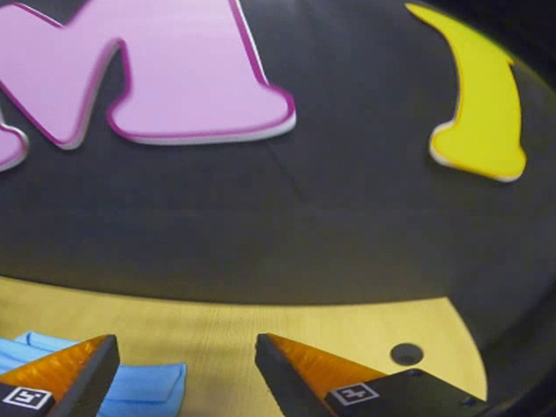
Camera distance of the point at (181, 162)? Tell me briefly. The point at (181, 162) sits about 22.9 cm away.
Say the depth of the point at (82, 337). Tell me briefly. It's roughly 26.8 cm from the lens.
Estimate the distance between the camera and the point at (236, 286). Tell me briefly. Around 36.6 cm.
Tell me by how much the point at (251, 328) is farther from the camera than the point at (128, 218). Tell me briefly. Roughly 10.5 cm farther from the camera.
Need to know the nearer one: the point at (346, 119) or the point at (151, 190). Tell me briefly. Should be the point at (346, 119).
From the point at (251, 328), how far is the point at (346, 119)? Tell me briefly. About 34.4 cm, straight-line.
In three-dimensional space, how far apart are the point at (151, 190) and the point at (128, 218)? Tell me briefly. Straight line: 5.4 cm.
